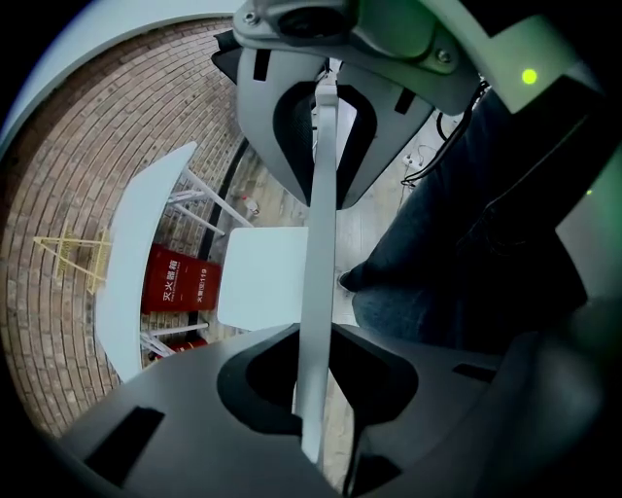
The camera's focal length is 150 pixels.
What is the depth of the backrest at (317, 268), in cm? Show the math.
Actual size ~ 1.7 cm
Edges: (306, 268), (334, 269)
Apparent size = sqrt((334 - 306)**2 + (269 - 268)**2) = 28 px
Distance from the camera = focal length * actual size / apparent size = 150 * 1.7 / 28 = 9.1 cm
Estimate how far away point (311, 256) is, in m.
0.093
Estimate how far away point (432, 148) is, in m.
1.056
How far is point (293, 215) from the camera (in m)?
1.043
